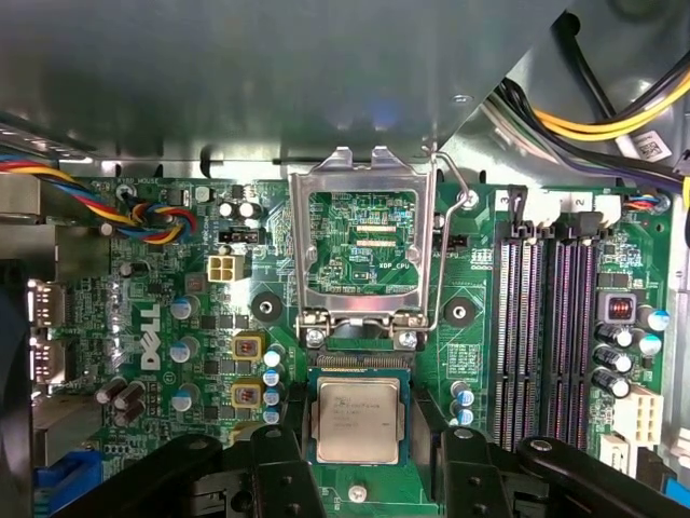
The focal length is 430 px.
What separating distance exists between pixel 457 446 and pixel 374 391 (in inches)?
2.20

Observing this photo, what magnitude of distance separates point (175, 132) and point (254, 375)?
3.67 inches

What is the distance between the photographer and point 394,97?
0.096 m

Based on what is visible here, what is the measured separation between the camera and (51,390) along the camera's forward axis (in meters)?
0.167

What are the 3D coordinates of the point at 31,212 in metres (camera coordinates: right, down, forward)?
(-0.103, -0.018, 0.139)

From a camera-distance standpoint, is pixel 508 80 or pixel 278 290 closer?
pixel 508 80

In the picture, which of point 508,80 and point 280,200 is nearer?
point 508,80

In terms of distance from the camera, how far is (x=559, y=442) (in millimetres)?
105

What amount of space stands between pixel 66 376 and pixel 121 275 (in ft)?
0.157

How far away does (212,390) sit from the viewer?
169mm

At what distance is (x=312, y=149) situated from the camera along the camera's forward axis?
0.492 feet

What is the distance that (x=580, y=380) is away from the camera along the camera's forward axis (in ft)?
0.525

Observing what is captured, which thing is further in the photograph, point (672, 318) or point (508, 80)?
point (672, 318)

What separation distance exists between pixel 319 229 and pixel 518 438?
0.366ft

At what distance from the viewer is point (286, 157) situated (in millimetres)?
163

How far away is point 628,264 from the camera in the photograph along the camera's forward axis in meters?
0.163

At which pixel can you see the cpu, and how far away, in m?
(356, 419), 0.157 m

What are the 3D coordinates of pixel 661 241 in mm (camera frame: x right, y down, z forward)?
(122, -10, 162)

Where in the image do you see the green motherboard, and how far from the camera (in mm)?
[152,357], 169 mm
